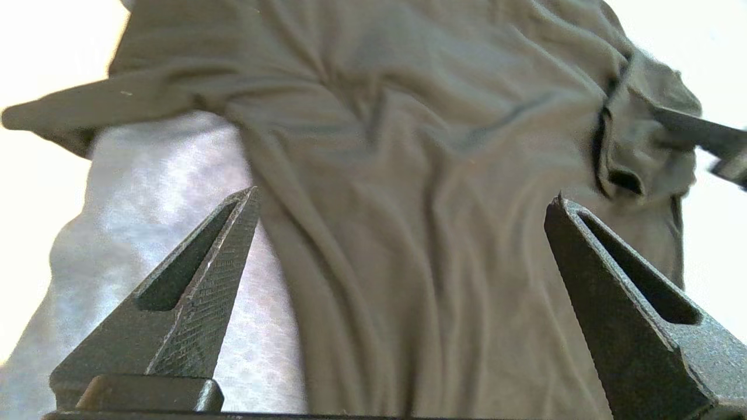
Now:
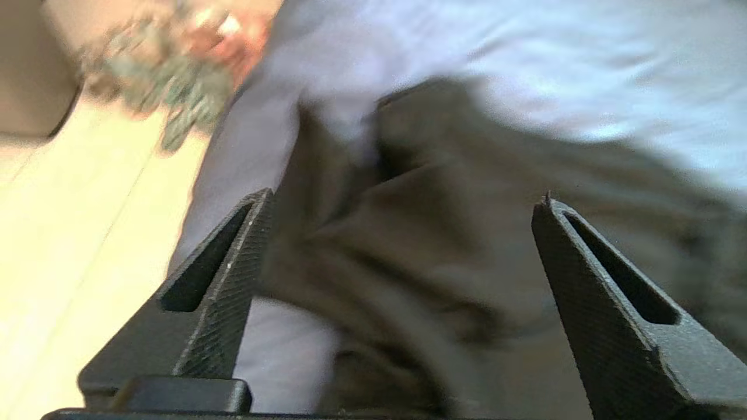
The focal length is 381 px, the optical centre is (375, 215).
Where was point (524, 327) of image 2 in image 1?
[488, 127]
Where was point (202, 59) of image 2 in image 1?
out of view
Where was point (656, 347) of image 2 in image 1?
on the gripper
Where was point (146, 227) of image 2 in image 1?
[43, 55]
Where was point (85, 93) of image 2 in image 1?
out of view
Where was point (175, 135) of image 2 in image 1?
out of view
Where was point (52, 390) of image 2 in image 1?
out of view
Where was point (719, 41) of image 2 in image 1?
out of view
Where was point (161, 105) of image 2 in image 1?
out of view
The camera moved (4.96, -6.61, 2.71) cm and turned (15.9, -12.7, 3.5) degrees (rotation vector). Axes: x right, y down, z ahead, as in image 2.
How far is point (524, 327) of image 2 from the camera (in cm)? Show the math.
Same point in image 1: (488, 127)
Lens distortion: small
With the camera's turn undone = (488, 127) rotated by (-15.9, 12.7, -3.5) degrees = (581, 222)
Shift in y = 222 - 327 = -105 px
Pixels from centre = 222 - 215 = 7 px
Depth = (focal length · move down - pixels from centre · move ahead) / shift = (381 · (-6.61) - 7 · 2.71) / (-105) = (-2518.41 - 18.97) / (-105) = -2537.38 / (-105) = 24.2 cm
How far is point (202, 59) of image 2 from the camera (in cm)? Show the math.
Same point in image 1: out of view, so can't triangulate
Depth by eye ≈ 91.3 cm
